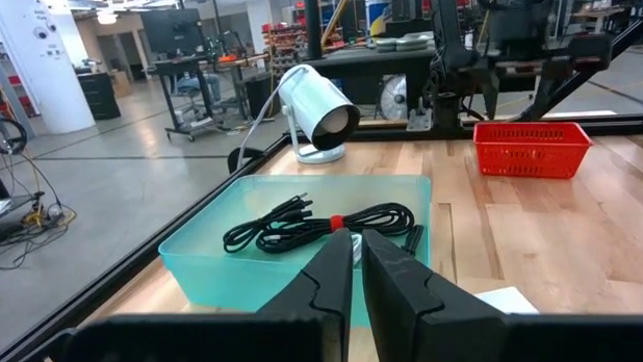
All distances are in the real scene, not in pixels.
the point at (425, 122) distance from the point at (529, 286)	0.515 meters
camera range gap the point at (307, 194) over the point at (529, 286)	0.182 meters
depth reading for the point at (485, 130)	0.626 meters
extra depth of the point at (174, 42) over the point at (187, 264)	2.875 meters
